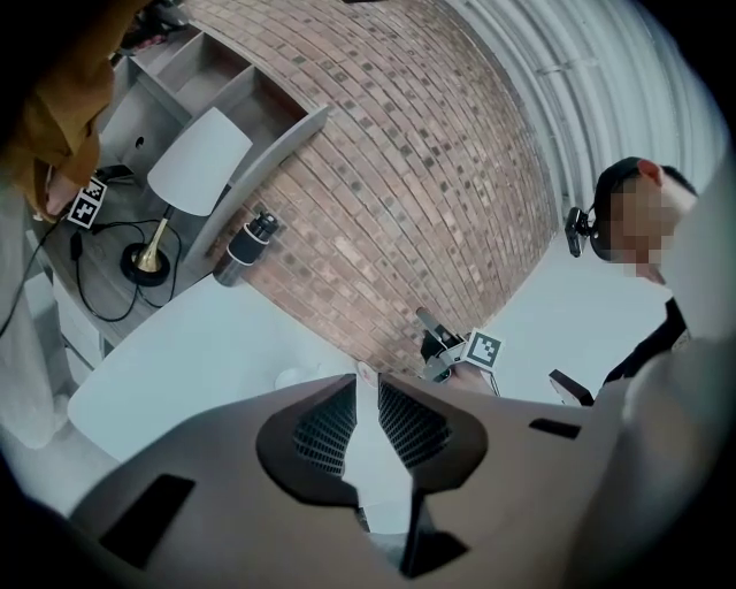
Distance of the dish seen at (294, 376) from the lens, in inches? Somewhere near 16.6 in.
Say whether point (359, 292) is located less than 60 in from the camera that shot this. Yes
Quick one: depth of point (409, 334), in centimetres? It's 87.9 cm away.
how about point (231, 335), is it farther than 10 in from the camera Yes
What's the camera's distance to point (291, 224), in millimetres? About 542 mm from the camera.
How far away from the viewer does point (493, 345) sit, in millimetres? About 266 mm from the camera.
